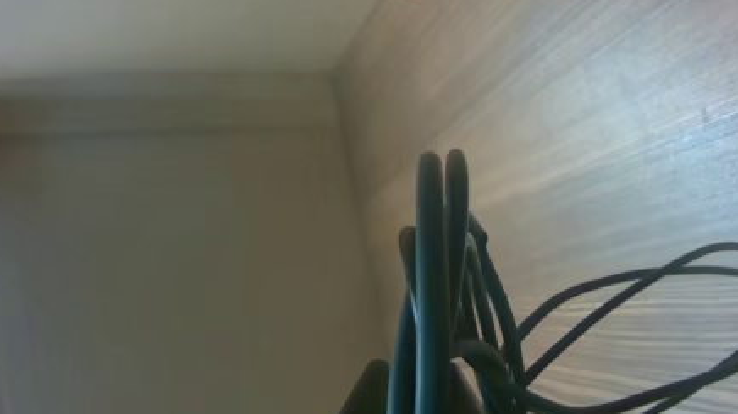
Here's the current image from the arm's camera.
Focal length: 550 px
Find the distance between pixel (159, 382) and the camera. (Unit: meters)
0.93m
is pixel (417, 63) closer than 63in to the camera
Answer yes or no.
yes
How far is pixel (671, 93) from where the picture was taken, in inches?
18in
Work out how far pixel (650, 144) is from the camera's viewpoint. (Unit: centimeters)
47cm
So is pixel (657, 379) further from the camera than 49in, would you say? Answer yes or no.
no
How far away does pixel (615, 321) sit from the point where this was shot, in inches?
21in
